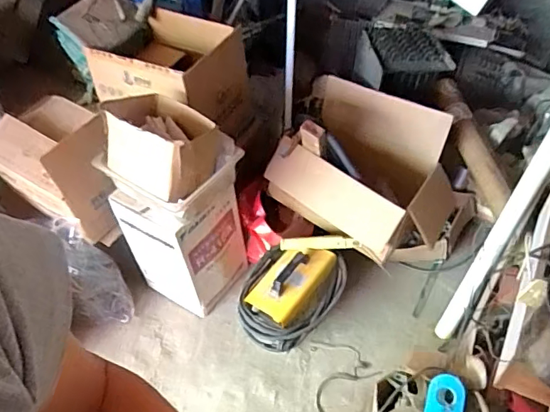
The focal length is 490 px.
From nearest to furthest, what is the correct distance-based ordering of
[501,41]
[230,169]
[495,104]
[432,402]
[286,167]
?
[432,402] → [230,169] → [286,167] → [501,41] → [495,104]

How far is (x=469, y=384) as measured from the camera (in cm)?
107.5

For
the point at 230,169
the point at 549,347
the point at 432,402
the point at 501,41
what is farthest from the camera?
the point at 501,41

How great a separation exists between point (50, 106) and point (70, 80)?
108.4 cm

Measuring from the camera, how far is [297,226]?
5.309 ft

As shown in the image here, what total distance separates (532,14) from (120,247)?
1662 mm

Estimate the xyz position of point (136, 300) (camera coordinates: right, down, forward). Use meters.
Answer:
(-0.449, 0.311, 1.592)

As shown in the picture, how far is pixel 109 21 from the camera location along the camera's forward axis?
1453 mm

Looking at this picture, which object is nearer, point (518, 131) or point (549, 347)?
point (549, 347)

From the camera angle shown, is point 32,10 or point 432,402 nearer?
point 432,402

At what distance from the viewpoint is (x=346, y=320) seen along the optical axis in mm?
1531

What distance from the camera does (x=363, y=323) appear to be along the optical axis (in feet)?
5.062

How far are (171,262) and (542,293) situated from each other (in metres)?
0.929

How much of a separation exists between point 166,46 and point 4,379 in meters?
1.510

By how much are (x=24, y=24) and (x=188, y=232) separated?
190.6 centimetres

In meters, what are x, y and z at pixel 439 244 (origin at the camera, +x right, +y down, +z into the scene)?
(0.529, 0.125, 1.561)

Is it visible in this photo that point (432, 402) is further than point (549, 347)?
Yes

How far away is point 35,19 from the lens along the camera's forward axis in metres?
2.464

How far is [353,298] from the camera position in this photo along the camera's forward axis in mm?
1581

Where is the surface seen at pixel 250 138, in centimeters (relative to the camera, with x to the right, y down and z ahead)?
(-8.0, -21.9, 163.7)

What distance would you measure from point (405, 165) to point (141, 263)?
0.883 m

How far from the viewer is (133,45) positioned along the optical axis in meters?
1.644

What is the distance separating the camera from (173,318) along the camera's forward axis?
1.583 metres
